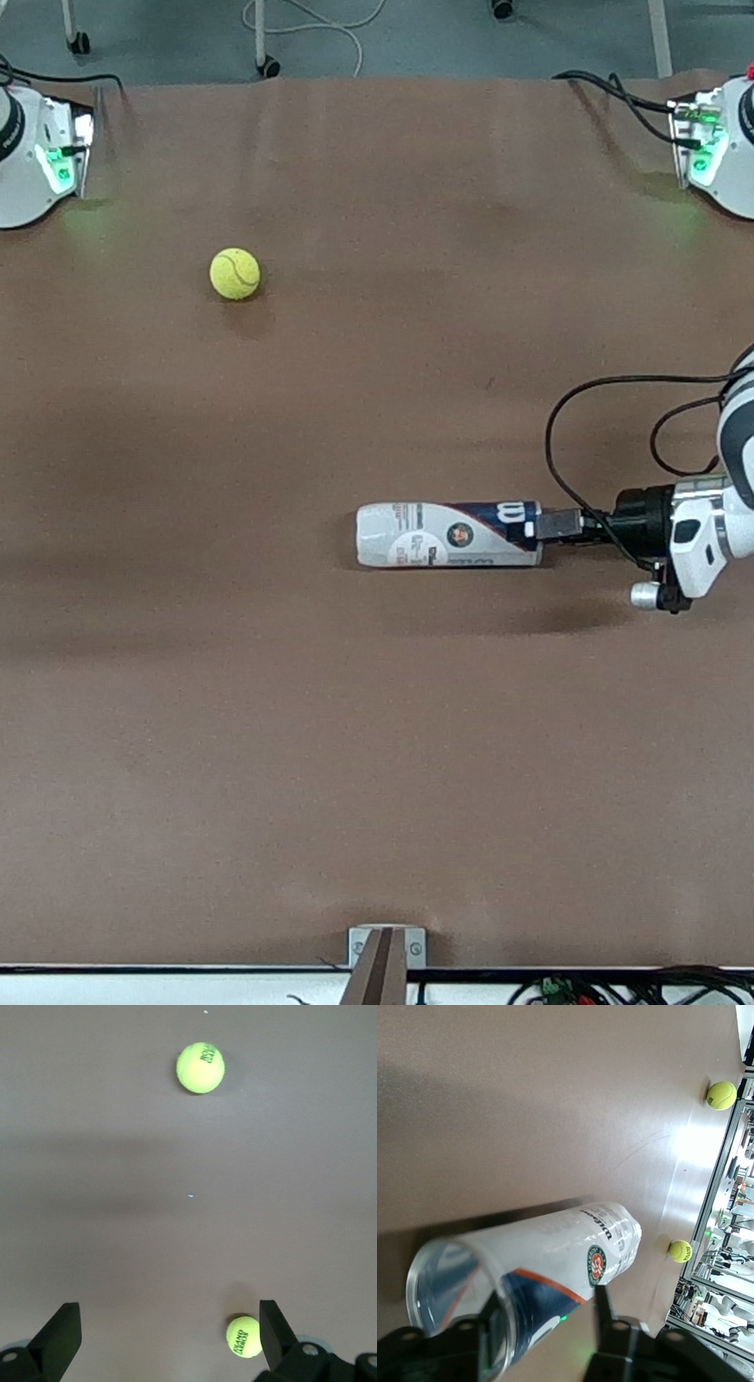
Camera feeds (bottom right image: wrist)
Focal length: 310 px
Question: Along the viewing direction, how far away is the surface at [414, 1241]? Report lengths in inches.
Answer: Close to 6.6 inches.

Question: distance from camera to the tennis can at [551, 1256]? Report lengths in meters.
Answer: I'd say 0.182 meters.

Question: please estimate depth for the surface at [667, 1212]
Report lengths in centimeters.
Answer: Somewhere near 77.1 centimeters.

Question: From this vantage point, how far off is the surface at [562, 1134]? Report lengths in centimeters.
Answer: 26.4 centimeters from the camera.

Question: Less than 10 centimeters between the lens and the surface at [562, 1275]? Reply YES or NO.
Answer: NO

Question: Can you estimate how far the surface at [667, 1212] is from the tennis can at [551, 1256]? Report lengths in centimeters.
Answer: They're about 64.9 centimeters apart.

